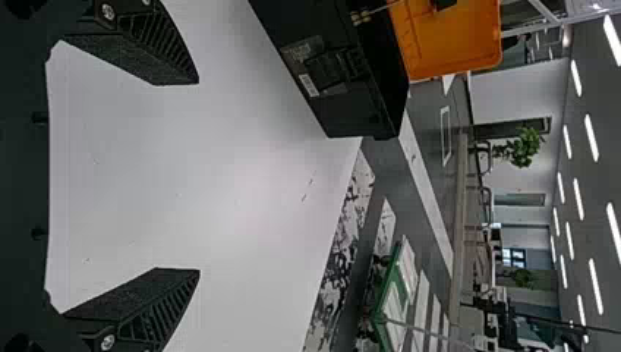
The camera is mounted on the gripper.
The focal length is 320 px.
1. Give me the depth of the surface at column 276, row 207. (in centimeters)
51.4 centimeters
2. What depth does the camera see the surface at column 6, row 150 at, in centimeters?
9.2 centimeters
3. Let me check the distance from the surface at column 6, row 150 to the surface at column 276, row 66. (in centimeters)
47.2 centimeters
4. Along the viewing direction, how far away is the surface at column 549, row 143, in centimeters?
972.1 centimeters
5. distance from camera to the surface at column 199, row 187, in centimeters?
38.8 centimeters
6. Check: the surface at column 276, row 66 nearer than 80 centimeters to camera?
Yes
